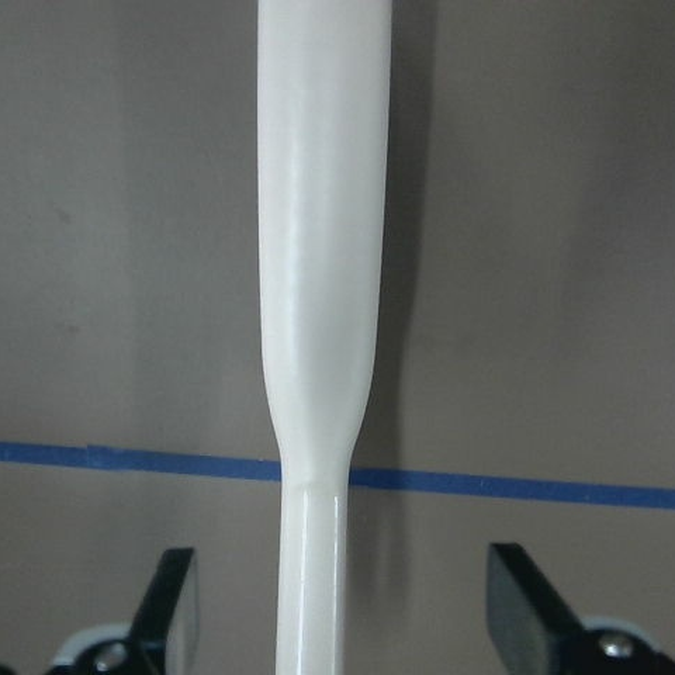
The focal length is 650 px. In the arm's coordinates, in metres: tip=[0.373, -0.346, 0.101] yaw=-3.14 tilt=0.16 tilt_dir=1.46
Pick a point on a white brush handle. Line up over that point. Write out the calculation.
White brush handle: at (322, 48)
Where the gripper would land: (332, 465)
Error right in the picture ≈ -0.004 m
Error up in the picture ≈ 0.130 m
Picture right, in the arm's axes = (cos(yaw), sin(yaw)) = (cos(-3.14), sin(-3.14)) = (-1.000, -0.002)
Picture up, in the arm's axes = (-sin(yaw), cos(yaw)) = (0.002, -1.000)
Move = error right × picture right + error up × picture up = -0.004 × (-1.000, -0.002) + 0.130 × (0.002, -1.000) = (0.004, -0.130) m
Goal = tip + move = (0.373, -0.346) + (0.004, -0.130) = (0.377, -0.476) m
Length of the move = √(0.004² + (-0.130)²) = 0.130 m
Lined up before the move (within 0.02 m)? 0.130 ≥ 0.02, so no
